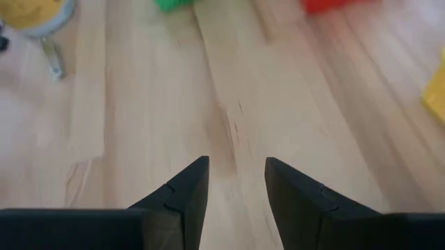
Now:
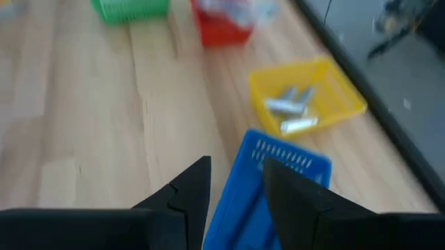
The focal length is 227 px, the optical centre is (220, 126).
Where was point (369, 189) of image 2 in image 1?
out of view
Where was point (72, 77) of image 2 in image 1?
[131, 92]
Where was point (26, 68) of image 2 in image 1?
[82, 87]
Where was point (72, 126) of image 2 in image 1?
[138, 167]
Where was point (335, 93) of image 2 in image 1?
out of view
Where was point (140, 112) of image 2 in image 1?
[227, 138]
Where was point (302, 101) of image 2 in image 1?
out of view
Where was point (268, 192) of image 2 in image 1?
on the gripper
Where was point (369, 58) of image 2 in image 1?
out of view
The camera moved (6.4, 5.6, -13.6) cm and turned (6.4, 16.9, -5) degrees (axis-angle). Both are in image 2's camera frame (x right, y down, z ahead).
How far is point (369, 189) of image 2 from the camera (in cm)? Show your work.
Match in image 1: out of view, so can't triangulate
Depth ≈ 32.8 cm
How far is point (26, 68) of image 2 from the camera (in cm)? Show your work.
Match in image 1: (82, 87)
Lens distortion: small
Corrected for the turn = (82, 87) rotated by (-6.4, -16.9, 5) degrees = (-25, 88)
Shift in x = -25 − 26 = -51 px
Pixels from centre = -25 − 220 = -245 px
Depth = (focal length × move right − pixels from centre × move ahead) ÷ shift = (227 × 6.4 − (-245) × (-13.6)) ÷ (-51) = (1452.8 − 3332) ÷ (-51) = -1879.2 ÷ (-51) = 36.8 cm
